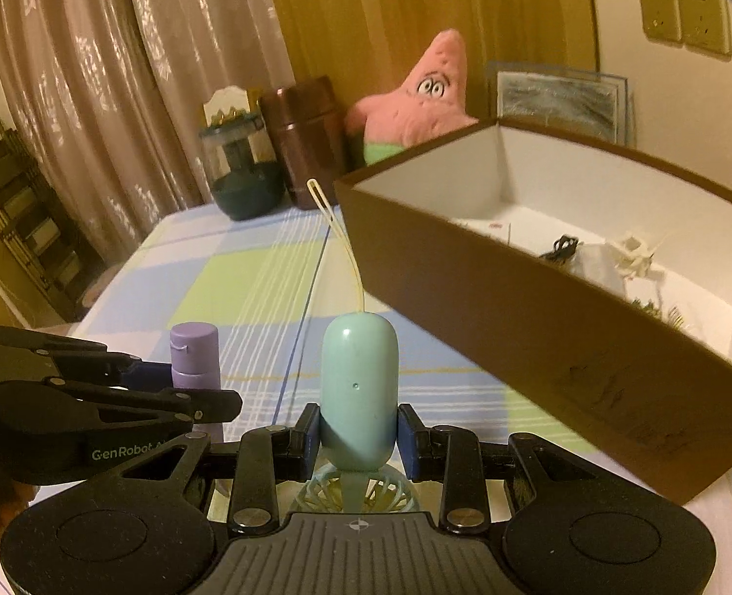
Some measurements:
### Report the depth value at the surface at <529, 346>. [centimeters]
20.5 centimeters

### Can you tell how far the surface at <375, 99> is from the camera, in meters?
0.478 meters

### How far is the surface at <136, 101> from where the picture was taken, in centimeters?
118.4 centimeters

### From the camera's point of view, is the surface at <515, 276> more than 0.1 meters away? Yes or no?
yes

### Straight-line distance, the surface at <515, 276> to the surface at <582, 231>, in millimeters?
263 millimeters

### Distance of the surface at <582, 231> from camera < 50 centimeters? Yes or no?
yes

